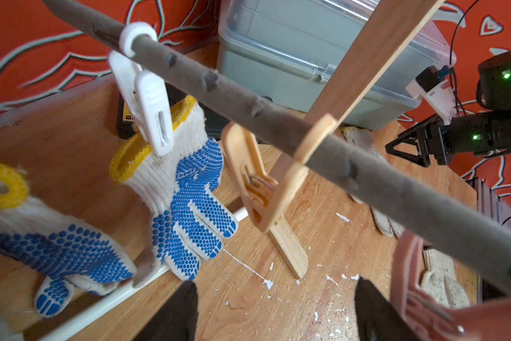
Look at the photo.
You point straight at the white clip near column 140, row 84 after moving 6.9 cm to the left and 6.2 cm up.
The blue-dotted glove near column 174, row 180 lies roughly 14.0 cm from the fingertips.
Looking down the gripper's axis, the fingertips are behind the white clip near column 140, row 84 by 6.3 cm.
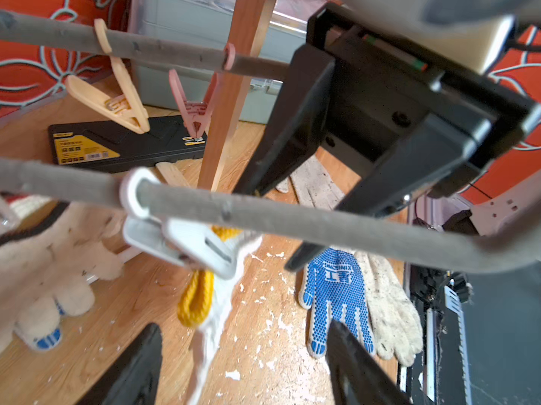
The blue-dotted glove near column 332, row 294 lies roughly 36.8 cm from the fingertips.
